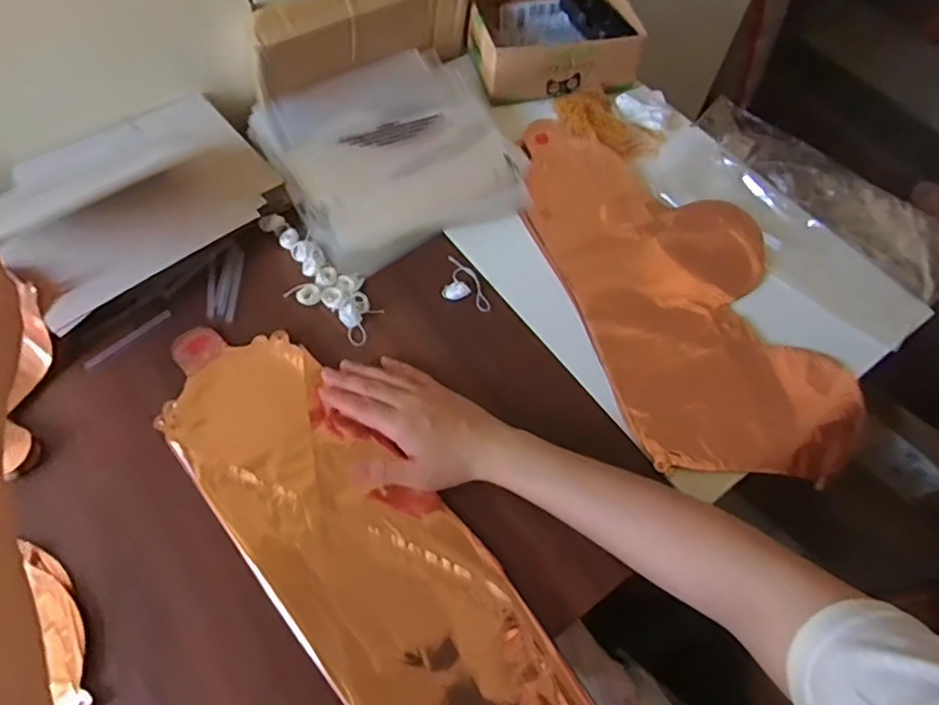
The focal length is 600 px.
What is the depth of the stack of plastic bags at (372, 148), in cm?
64.1
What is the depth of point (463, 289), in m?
0.571
